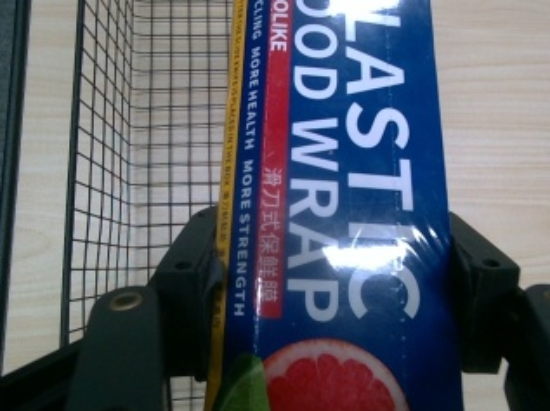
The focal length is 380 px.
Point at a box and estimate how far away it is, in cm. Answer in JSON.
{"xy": [342, 174], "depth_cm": 8.3}
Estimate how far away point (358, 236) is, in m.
0.080
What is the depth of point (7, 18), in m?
0.950
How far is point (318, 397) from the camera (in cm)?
6.9
